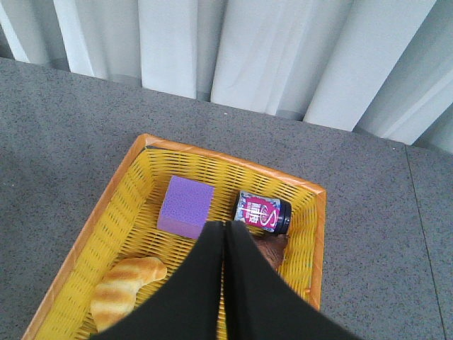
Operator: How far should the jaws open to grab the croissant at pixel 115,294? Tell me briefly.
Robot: Around 4.7 cm across.
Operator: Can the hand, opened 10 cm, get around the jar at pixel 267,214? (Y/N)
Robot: Y.
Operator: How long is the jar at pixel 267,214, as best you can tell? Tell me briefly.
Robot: Roughly 8.0 cm.
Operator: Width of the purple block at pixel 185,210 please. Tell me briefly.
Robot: About 5.8 cm.
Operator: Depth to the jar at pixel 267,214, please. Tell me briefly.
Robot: 48.6 cm or so.
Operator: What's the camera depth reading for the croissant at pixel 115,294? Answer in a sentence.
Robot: The croissant at pixel 115,294 sits about 39.6 cm away.
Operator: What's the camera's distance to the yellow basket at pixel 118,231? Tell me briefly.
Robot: 45.5 cm or so.
